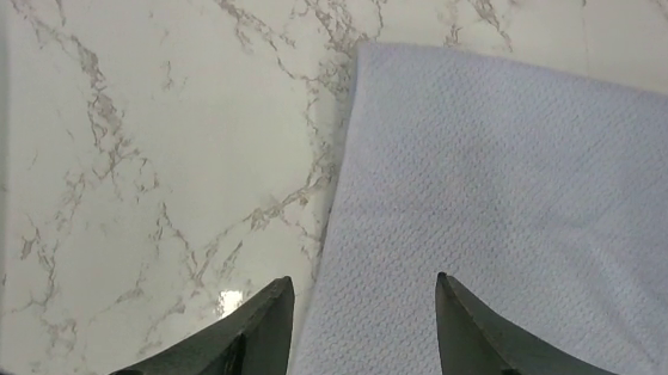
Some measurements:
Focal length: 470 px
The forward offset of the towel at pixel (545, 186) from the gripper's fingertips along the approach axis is 141 millimetres.
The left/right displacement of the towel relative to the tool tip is 121 millimetres right.
